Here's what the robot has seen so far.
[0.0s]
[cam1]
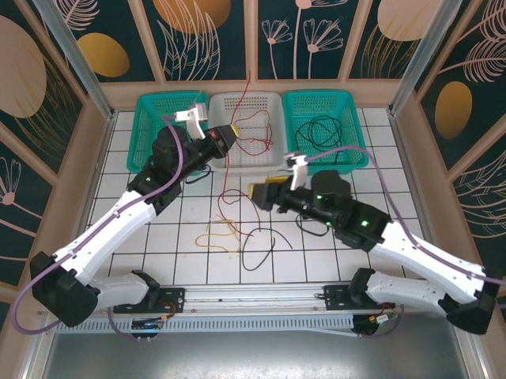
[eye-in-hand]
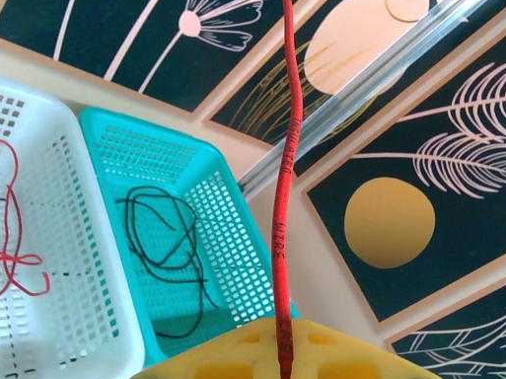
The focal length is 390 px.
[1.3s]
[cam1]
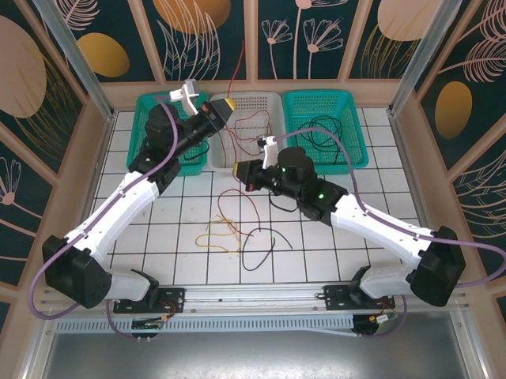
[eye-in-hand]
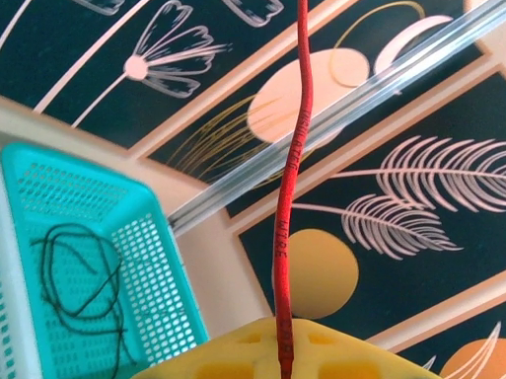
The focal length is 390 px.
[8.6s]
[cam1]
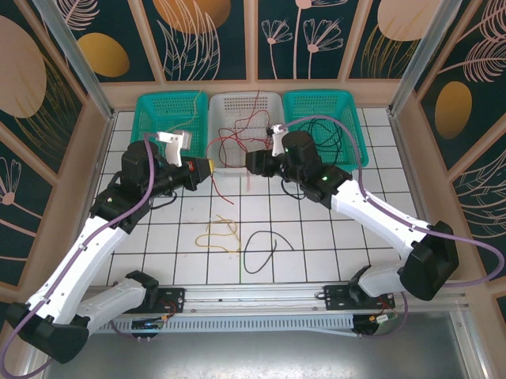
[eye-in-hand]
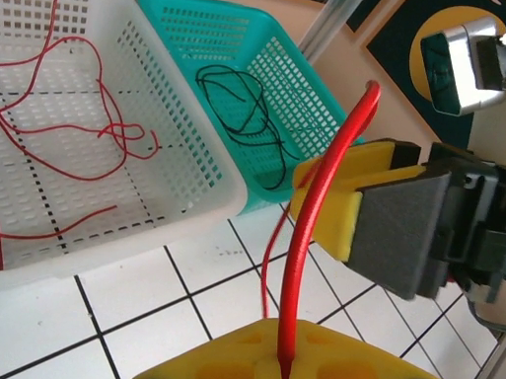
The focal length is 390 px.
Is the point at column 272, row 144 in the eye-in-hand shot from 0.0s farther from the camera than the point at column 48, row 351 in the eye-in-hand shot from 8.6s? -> yep
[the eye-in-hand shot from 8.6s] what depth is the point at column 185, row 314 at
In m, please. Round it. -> 0.42
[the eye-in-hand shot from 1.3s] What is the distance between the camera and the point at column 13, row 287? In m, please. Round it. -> 0.37
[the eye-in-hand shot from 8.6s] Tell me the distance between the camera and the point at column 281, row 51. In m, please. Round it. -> 0.67
